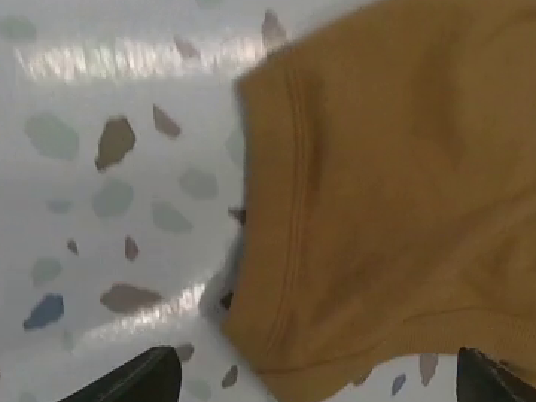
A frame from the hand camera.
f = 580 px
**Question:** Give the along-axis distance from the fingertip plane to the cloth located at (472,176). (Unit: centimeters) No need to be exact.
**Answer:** 12

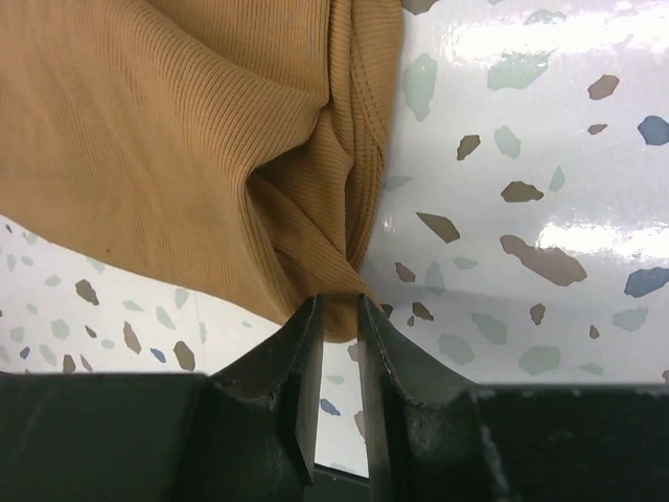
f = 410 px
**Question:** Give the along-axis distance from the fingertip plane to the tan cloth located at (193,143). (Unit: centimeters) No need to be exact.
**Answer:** 3

